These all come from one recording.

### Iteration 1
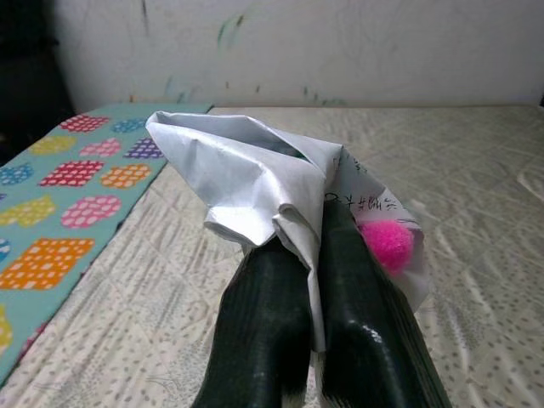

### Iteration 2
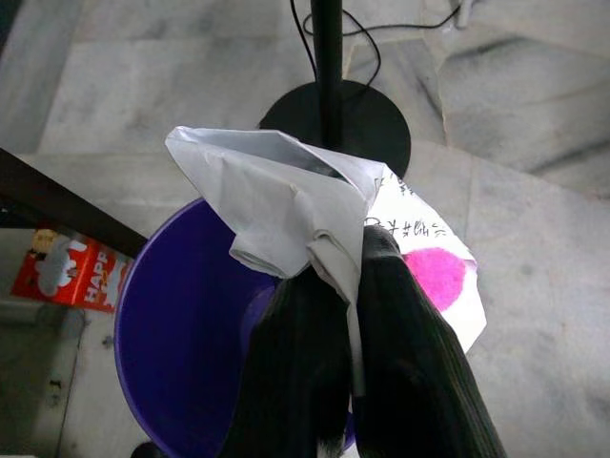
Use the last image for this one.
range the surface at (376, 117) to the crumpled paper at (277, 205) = 695 mm
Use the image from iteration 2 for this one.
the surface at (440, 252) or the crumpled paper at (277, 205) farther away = the surface at (440, 252)
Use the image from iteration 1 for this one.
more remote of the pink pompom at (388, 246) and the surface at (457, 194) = the surface at (457, 194)
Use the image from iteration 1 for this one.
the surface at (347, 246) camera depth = 67 mm
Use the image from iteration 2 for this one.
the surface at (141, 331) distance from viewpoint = 370 mm
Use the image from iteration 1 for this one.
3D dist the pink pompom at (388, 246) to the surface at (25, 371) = 544 mm
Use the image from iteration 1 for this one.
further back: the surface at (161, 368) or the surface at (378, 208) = the surface at (161, 368)
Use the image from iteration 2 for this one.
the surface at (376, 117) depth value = 727 mm
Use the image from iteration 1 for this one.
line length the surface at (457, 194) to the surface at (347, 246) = 811 mm
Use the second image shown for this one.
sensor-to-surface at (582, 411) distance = 582 mm
